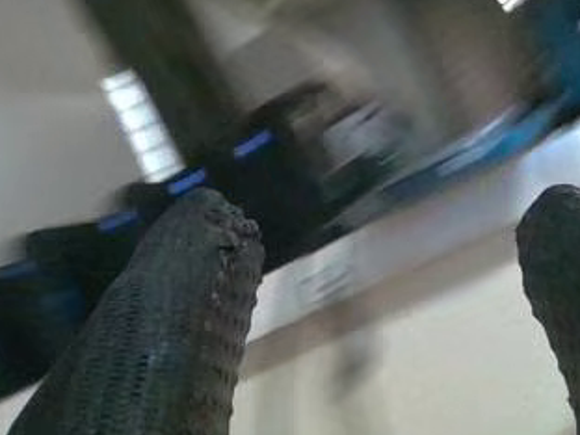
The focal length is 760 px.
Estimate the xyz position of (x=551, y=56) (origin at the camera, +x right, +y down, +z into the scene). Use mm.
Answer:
(181, -111, 499)

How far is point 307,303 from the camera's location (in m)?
0.488

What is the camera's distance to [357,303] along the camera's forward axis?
1.685ft

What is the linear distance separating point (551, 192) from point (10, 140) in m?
0.921

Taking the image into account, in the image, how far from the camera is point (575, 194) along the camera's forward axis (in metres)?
0.093

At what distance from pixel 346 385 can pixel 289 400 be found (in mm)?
43

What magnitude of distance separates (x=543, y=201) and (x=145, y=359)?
5.8cm

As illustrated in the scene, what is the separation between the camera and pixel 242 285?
0.094 metres

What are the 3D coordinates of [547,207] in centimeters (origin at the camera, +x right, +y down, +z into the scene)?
(3.4, -0.1, 9.7)

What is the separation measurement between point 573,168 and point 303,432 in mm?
254

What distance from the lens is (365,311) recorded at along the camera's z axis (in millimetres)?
511

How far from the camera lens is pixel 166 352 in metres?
0.069

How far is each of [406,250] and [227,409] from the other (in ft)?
1.280

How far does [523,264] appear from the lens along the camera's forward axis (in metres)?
0.105

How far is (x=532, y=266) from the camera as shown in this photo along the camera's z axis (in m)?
0.099

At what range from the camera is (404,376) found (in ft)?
1.643

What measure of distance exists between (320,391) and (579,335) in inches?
17.62

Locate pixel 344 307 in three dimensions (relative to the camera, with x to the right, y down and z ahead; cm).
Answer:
(3.9, 6.2, 51.7)
